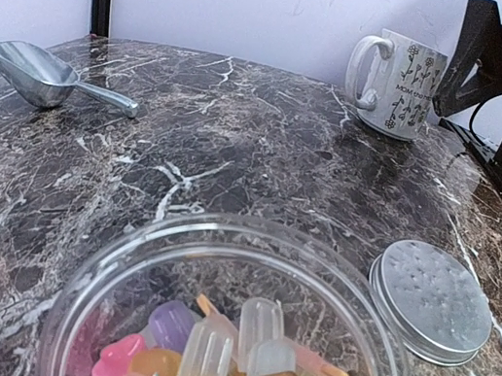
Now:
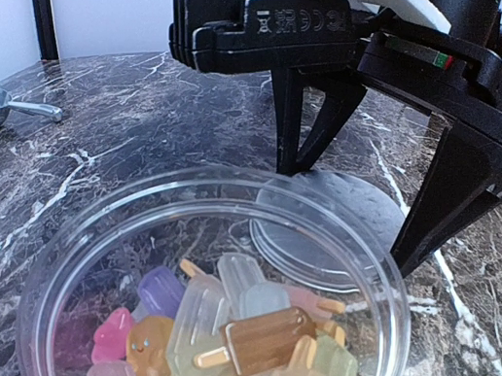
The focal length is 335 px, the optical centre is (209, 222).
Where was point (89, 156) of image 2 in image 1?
[183, 176]
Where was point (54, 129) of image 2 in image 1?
[129, 127]
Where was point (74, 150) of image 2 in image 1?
[161, 161]
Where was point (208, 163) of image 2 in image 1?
[317, 216]
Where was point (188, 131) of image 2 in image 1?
[286, 168]
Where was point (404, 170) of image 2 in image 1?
[477, 253]
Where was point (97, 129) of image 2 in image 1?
[183, 140]
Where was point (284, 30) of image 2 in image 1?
moved
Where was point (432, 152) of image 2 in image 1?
[494, 234]
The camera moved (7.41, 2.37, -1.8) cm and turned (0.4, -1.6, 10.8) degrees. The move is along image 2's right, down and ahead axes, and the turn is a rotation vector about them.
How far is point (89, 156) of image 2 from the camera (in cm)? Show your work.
Match in image 1: (183, 176)
Lens distortion: too large to triangulate
Depth by eye: about 23.8 cm
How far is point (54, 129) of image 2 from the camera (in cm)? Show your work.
Match in image 1: (129, 127)
Lens distortion: too large to triangulate
Depth by eye: about 28.5 cm
